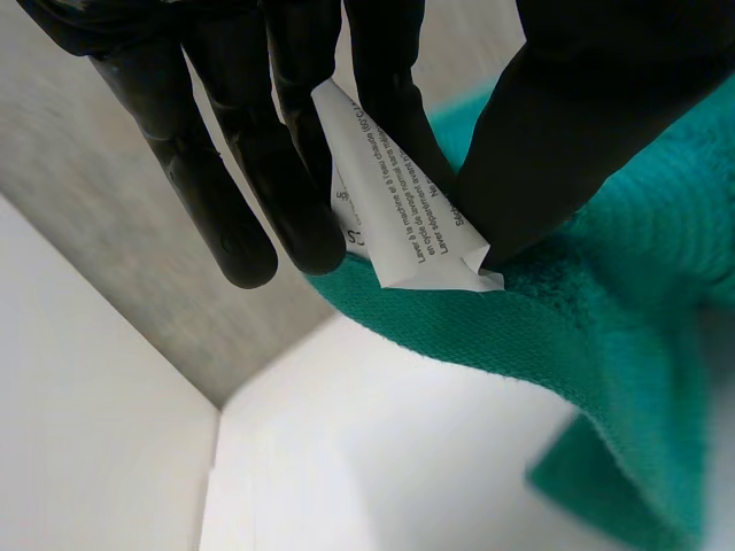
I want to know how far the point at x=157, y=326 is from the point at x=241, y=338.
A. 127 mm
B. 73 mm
A. 127 mm
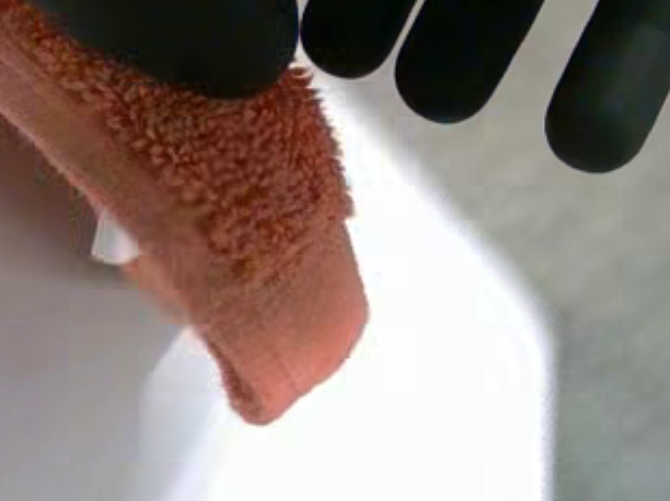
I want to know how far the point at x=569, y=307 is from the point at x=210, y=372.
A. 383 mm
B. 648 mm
A. 383 mm
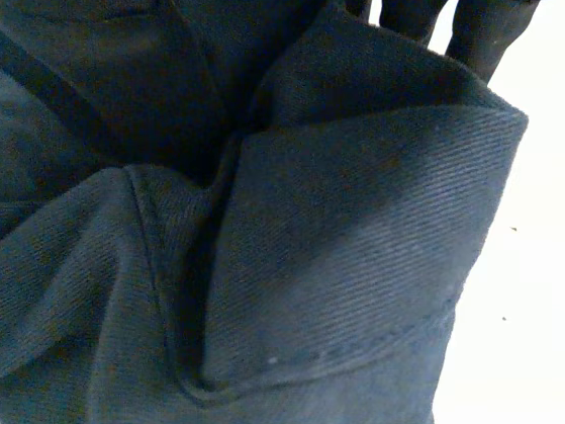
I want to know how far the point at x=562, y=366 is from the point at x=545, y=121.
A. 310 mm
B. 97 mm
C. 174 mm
A. 310 mm
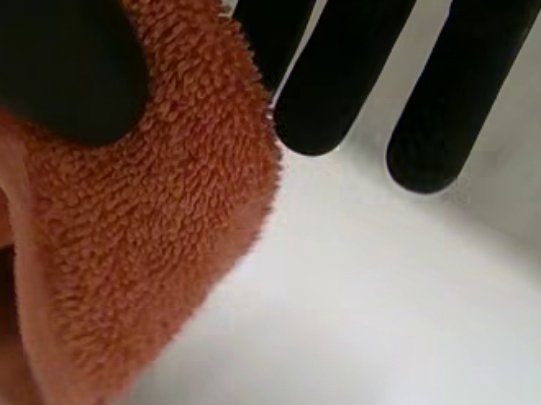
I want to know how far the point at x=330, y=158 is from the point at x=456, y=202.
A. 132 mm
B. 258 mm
A. 132 mm
